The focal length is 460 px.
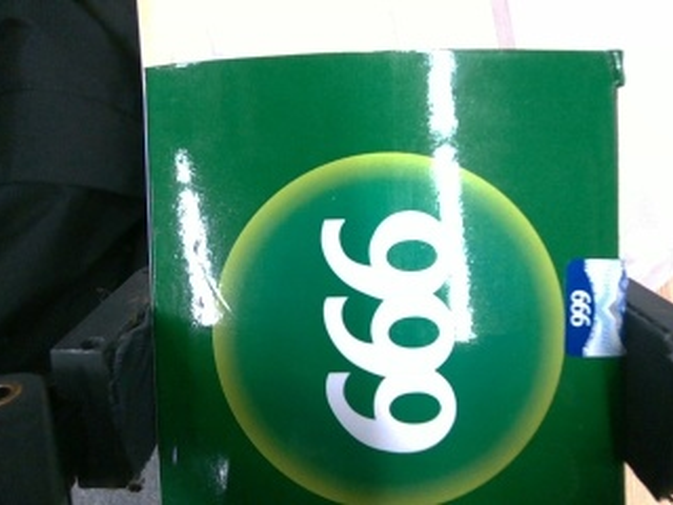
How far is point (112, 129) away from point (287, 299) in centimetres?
27.9

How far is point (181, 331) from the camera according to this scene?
72 mm

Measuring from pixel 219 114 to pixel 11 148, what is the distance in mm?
271

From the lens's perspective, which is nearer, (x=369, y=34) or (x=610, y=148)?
(x=610, y=148)

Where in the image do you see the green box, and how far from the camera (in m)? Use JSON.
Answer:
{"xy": [381, 285], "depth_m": 0.068}

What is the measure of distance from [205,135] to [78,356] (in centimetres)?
3.6

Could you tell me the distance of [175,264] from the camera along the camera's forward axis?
0.071 metres

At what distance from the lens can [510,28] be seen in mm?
315

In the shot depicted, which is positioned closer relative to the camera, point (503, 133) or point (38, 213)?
point (503, 133)

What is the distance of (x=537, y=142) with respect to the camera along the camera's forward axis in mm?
68

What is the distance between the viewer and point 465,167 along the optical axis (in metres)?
0.067

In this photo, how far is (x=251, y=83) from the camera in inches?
2.62

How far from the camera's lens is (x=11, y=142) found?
0.883 ft

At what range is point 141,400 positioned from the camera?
0.238ft

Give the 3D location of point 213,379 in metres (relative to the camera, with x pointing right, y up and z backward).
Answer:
(-0.019, -0.020, -0.071)

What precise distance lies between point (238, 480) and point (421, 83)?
0.220 ft

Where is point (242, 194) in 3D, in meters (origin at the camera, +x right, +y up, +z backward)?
(-0.014, 0.009, -0.068)
